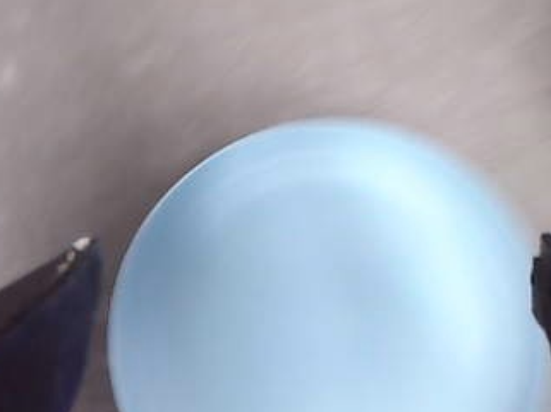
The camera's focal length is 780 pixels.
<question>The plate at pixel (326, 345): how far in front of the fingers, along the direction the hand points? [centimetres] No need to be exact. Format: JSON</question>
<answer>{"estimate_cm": 19}</answer>
